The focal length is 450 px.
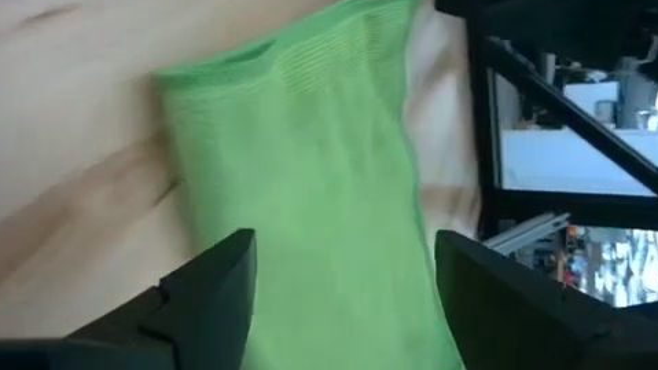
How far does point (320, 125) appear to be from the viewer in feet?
0.683

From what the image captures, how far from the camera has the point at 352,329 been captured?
0.253m

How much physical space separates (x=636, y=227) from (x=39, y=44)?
0.645 metres

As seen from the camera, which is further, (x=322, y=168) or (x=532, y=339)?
(x=322, y=168)

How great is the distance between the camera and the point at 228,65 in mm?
146

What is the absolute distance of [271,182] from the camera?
176mm

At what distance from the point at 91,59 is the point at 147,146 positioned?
0.089 feet

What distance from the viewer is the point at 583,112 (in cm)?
51.0

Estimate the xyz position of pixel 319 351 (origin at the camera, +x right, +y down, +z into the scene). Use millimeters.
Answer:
(-5, 81, 220)

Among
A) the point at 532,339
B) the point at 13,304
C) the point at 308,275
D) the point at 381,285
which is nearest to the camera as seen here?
the point at 532,339

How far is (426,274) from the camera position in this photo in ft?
1.217

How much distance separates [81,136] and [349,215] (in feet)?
0.517

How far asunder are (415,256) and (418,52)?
155 millimetres

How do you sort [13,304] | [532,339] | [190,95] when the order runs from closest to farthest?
1. [532,339]
2. [13,304]
3. [190,95]

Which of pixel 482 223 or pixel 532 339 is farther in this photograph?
pixel 482 223

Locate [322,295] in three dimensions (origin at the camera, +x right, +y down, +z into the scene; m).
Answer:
(-0.004, 0.054, 0.219)

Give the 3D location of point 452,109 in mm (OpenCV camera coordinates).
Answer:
(122, -76, 448)

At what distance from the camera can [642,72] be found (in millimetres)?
245

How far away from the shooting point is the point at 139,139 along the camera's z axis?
4.69 inches

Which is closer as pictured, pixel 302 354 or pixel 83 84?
pixel 83 84

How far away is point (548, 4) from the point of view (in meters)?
0.241

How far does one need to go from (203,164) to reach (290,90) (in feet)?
0.193

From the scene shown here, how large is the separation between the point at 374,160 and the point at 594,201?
437mm
